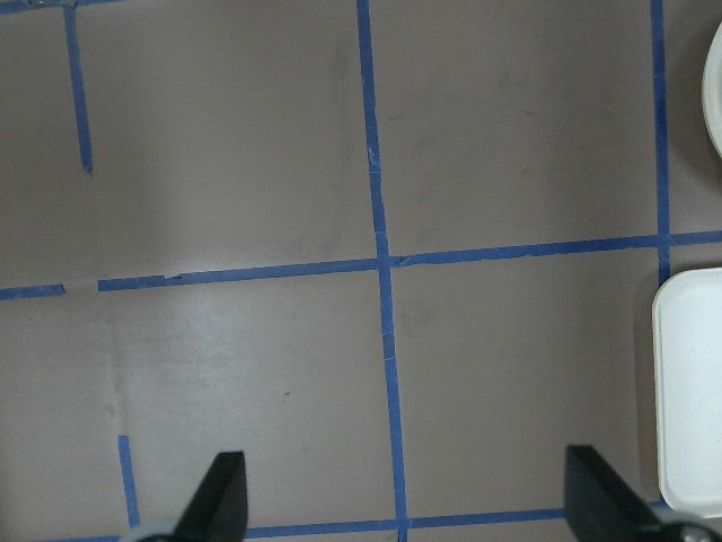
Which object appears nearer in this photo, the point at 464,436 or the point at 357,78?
the point at 357,78

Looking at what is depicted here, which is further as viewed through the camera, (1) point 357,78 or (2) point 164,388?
(2) point 164,388

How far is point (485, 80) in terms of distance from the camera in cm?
42.9

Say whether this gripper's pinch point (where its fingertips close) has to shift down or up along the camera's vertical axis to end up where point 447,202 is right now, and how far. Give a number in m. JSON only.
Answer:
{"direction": "up", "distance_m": 0.115}

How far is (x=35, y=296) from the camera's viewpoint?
459mm

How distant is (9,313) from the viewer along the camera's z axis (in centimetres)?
46.1

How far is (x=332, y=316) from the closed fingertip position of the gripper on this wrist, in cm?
29.8

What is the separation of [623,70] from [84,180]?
45.8 cm

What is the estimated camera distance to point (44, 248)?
454mm

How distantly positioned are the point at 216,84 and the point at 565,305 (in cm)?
34.8

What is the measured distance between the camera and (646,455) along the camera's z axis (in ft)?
1.518

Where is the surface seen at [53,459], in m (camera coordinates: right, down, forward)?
(-0.283, 0.172, 0.477)

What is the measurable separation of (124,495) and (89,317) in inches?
6.57

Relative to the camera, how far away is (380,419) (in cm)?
46.5

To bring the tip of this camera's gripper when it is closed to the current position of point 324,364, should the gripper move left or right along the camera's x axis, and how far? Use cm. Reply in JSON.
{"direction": "left", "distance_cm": 4.6}

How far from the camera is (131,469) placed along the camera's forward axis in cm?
47.7

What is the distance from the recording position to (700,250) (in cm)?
44.1

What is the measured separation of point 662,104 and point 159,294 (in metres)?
0.451

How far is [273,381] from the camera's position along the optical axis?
464 mm

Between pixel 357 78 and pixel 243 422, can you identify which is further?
pixel 243 422

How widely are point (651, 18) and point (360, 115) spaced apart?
0.247 meters

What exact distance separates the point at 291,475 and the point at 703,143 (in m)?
0.453

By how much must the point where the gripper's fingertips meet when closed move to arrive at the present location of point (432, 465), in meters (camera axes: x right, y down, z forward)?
(0.050, 0.116, 0.309)

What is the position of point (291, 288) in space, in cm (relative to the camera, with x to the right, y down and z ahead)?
(-6.2, 1.5, 45.3)

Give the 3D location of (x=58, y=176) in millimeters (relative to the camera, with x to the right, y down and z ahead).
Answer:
(-261, -81, 447)
